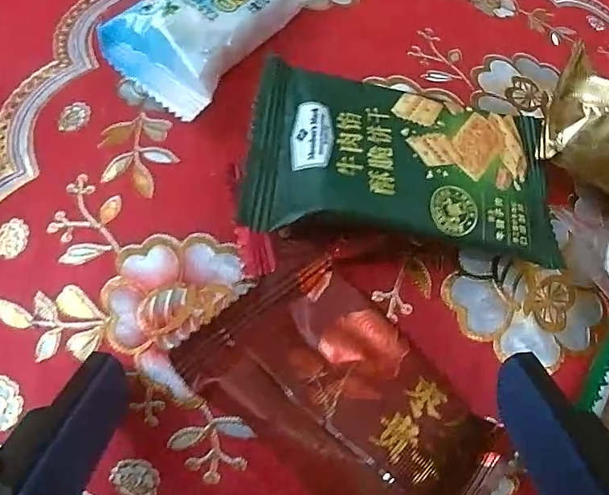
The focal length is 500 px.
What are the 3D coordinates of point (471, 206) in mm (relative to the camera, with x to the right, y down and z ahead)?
(44, -10, 125)

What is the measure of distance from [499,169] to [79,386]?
12.1cm

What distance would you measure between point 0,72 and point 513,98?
19.3 centimetres

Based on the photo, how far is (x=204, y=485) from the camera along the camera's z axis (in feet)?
0.361

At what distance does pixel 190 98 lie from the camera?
0.136m

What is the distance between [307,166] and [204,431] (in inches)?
2.79

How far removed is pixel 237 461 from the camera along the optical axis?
0.372 feet

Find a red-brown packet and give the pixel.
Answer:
(365, 362)

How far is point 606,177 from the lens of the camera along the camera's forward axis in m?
0.139

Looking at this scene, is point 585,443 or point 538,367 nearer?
point 585,443

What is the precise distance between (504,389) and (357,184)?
2.43 inches

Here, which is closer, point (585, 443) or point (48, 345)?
point (585, 443)

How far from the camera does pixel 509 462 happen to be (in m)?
0.121

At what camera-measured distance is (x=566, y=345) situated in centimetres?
13.7

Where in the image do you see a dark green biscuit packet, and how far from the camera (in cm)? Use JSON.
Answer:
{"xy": [397, 169], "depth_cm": 12.5}

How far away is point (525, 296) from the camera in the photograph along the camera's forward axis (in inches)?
5.55

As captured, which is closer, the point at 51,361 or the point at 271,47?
the point at 51,361

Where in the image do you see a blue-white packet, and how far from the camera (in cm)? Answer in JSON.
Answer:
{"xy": [204, 25], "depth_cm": 13.6}

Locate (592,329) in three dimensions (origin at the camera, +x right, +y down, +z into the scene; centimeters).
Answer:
(9.3, 2.8, 14.0)

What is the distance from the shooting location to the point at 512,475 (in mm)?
120
